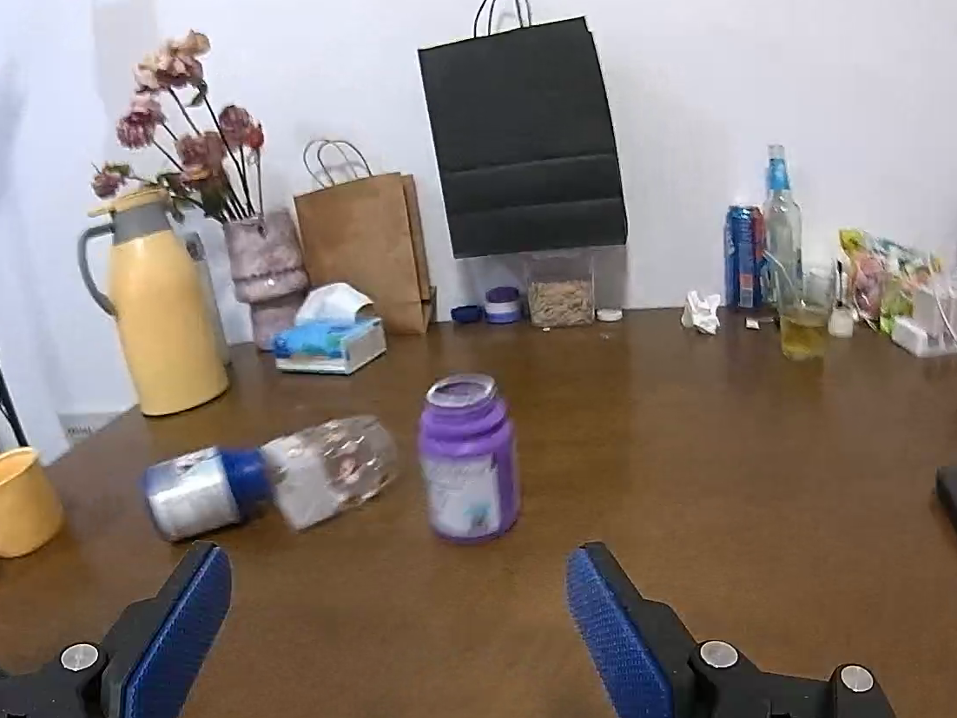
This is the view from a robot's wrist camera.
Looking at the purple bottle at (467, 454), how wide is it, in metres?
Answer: Somewhere near 0.060 metres.
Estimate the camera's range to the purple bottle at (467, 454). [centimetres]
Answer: About 32.5 centimetres from the camera.
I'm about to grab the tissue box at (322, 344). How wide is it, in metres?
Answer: Just about 0.075 metres.
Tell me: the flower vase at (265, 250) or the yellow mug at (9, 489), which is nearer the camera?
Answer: the yellow mug
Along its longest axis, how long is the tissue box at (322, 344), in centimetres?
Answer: My estimate is 16.5 centimetres.
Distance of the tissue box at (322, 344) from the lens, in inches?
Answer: It's roughly 28.4 inches from the lens.
